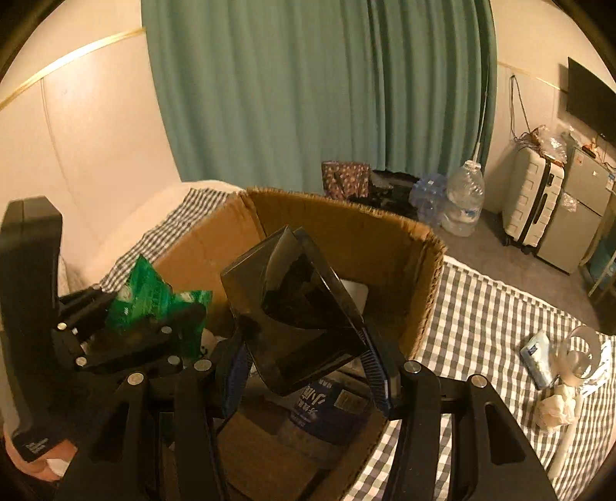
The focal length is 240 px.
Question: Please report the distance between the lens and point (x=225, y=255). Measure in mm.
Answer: 246 mm

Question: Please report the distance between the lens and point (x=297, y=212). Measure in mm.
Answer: 230 mm

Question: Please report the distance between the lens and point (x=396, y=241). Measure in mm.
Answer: 185 mm

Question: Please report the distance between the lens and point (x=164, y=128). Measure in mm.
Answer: 498 mm

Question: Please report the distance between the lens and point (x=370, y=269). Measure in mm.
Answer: 225 mm

